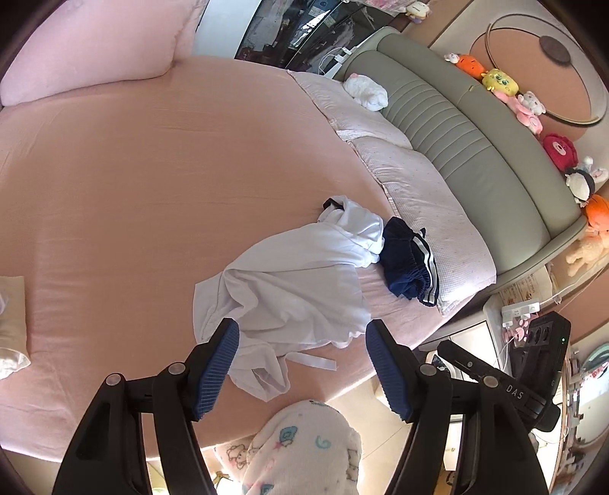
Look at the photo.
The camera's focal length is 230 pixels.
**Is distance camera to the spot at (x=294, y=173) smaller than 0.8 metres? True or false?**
True.

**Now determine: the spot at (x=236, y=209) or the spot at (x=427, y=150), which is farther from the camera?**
spot at (x=427, y=150)

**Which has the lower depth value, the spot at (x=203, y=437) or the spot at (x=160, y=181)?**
spot at (x=203, y=437)

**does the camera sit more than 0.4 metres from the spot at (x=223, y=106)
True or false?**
True.

